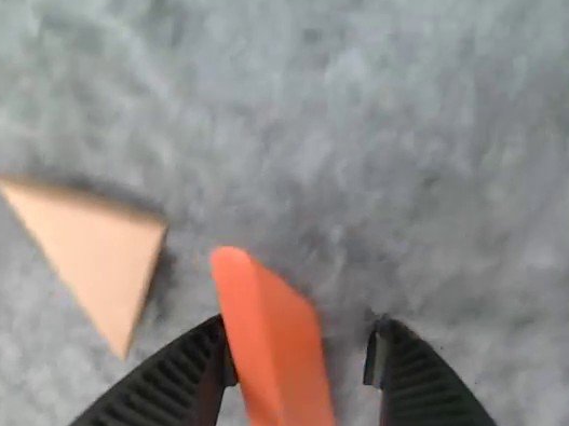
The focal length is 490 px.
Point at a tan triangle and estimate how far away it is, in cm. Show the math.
Location: (84, 251)
Edges: (56, 270), (143, 208)
Size in the image = sqrt((143 - 56)^2 + (270 - 208)^2) = 107 px
Real size ≈ 2.3 cm
Distance from the camera = focal length * real size / size in the image = 490 * 2.3 / 107 = 10.5 cm
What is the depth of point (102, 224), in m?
0.102
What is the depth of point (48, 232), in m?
0.103
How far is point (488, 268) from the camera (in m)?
0.115
